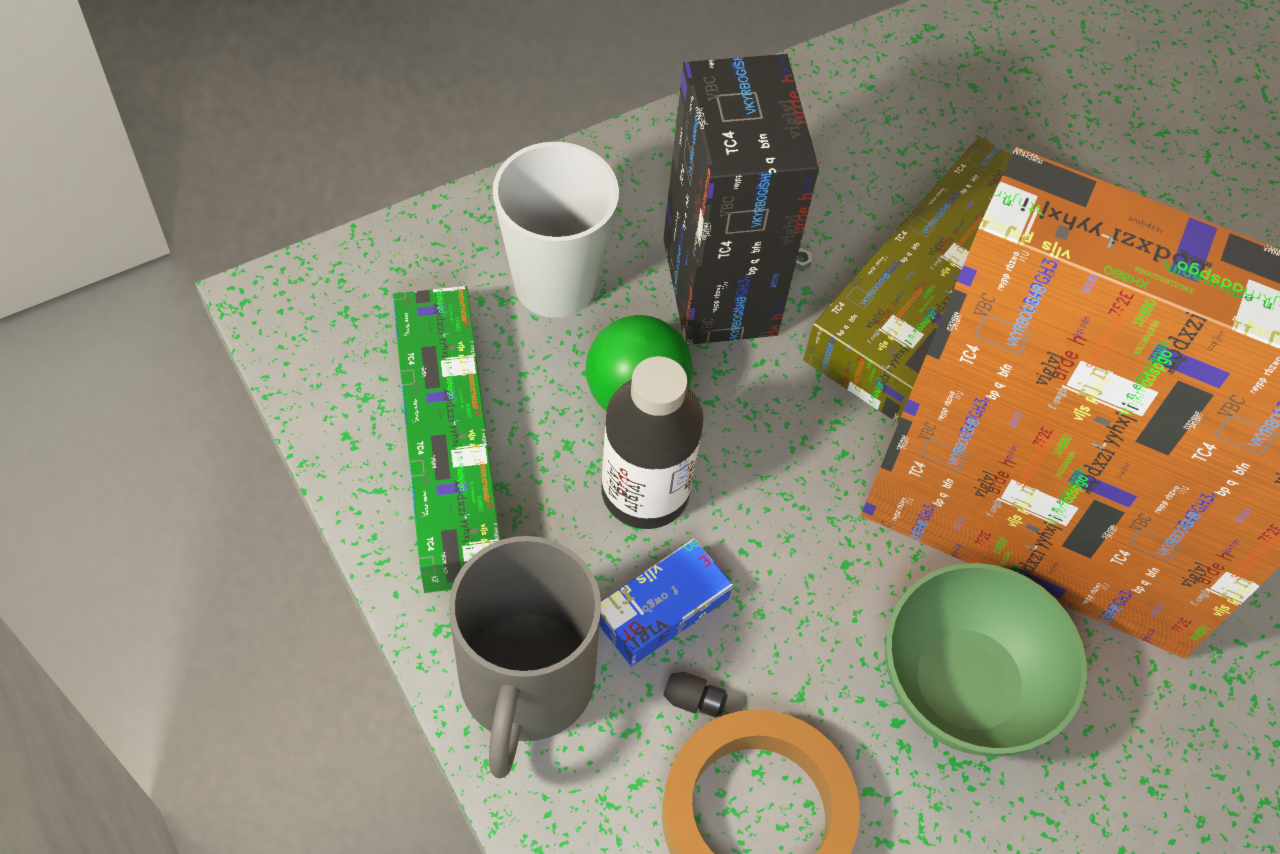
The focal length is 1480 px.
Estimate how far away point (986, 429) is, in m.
0.78
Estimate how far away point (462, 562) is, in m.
0.85
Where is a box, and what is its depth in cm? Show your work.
Location: (663, 602)
Edges: (609, 638), (715, 565)
Span in pixels = sqrt((715 - 609)^2 + (638 - 565)^2) = 129 px
Actual span ≈ 7.6 cm
Depth = focal length * actual span / span in pixels = 1480 * 7.6 / 129 = 87.2 cm
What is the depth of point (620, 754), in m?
0.83
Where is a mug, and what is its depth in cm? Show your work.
Location: (524, 629)
Edges: (457, 664), (597, 644)
Span in pixels = sqrt((597 - 457)^2 + (664 - 644)^2) = 141 px
Actual span ≈ 7.4 cm
Depth = focal length * actual span / span in pixels = 1480 * 7.4 / 141 = 77.7 cm
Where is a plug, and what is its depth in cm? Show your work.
Location: (695, 694)
Edges: (666, 684), (724, 705)
Span in pixels = sqrt((724 - 666)^2 + (705 - 684)^2) = 62 px
Actual span ≈ 3.5 cm
Depth = focal length * actual span / span in pixels = 1480 * 3.5 / 62 = 83.5 cm
